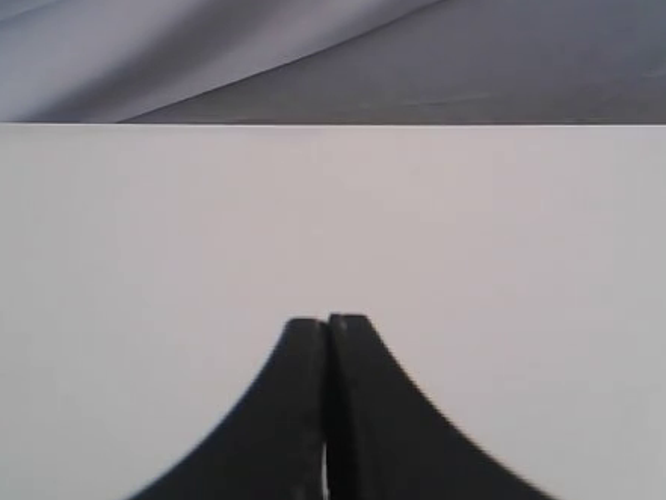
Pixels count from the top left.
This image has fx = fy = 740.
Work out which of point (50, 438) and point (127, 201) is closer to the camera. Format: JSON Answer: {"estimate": "point (50, 438)"}
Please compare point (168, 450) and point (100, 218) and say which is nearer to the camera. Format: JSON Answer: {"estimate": "point (168, 450)"}
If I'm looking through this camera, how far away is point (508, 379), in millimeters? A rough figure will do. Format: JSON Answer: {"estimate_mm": 381}
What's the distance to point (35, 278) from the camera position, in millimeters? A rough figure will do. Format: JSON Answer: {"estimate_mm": 451}
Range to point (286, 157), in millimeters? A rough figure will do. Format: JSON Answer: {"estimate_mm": 554}
